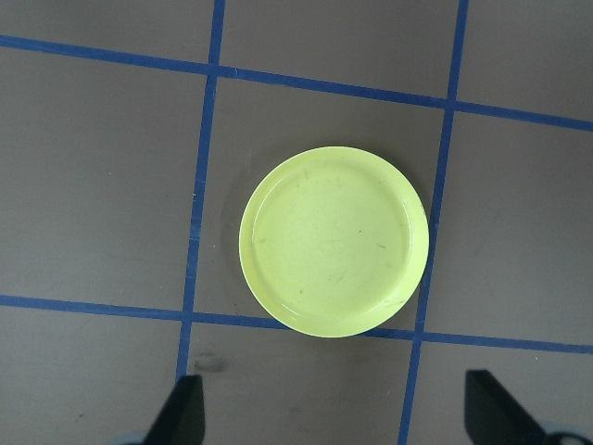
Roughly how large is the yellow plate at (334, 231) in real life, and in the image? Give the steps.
Real span ≈ 18.7 cm
Edges: (333, 146), (333, 336)
Span in pixels = 336 − 146 = 190 px
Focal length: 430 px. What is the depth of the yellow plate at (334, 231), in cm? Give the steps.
Distance from the camera = focal length × real span ÷ span in pixels = 430 × 18.7 ÷ 190 = 42.3 cm
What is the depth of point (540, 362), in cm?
46.7
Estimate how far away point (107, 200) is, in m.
0.404
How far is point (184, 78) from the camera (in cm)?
40.0
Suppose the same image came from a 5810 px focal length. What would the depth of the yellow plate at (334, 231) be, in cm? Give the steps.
Distance from the camera = focal length × real span ÷ span in pixels = 5810 × 18.7 ÷ 190 = 571.8 cm
